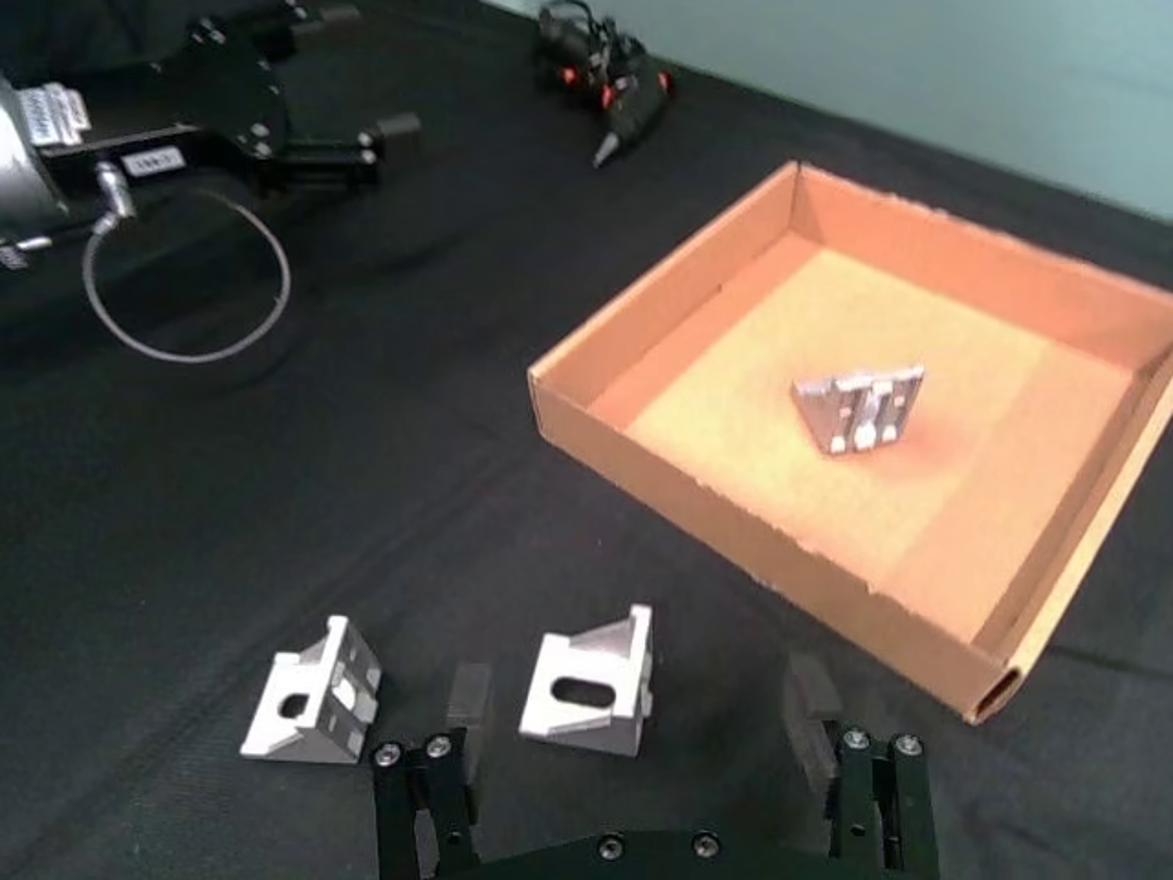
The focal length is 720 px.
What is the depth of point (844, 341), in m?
0.348
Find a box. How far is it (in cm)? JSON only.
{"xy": [942, 549], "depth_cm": 27.1}
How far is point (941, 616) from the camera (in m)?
0.253
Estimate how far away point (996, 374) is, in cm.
32.8
